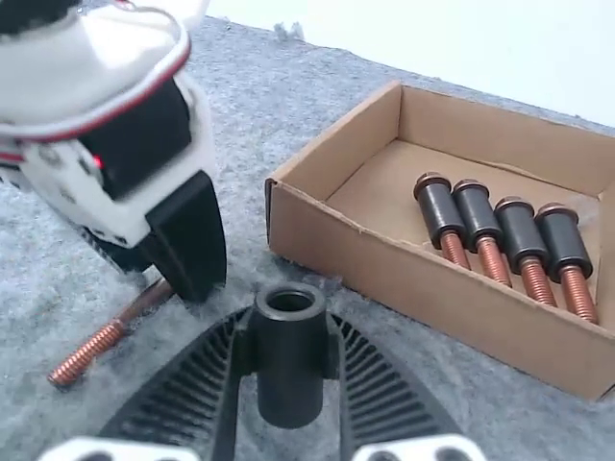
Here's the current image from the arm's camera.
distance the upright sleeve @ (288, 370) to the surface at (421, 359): 0.081 m.
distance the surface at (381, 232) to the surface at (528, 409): 0.107 m.
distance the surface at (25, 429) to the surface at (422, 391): 0.135 m.
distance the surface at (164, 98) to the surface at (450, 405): 0.143 m.
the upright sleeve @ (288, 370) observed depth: 0.114 m.
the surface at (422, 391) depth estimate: 0.090 m.
